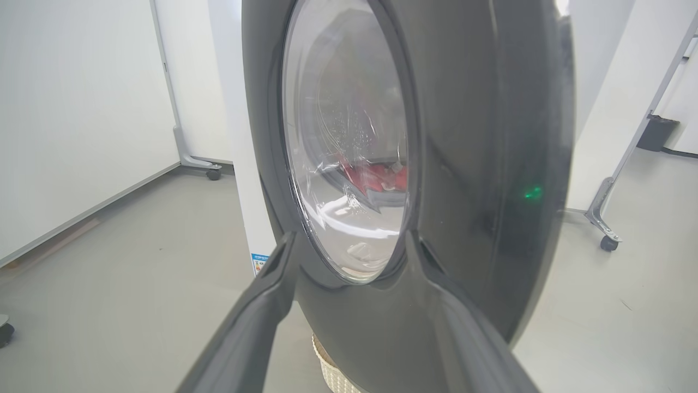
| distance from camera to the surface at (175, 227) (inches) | 34.8 |
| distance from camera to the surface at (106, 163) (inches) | 32.7 |
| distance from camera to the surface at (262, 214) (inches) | 21.5 |
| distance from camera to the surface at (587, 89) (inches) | 14.5 |
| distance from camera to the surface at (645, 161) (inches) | 77.5 |
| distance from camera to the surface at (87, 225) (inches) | 33.5 |
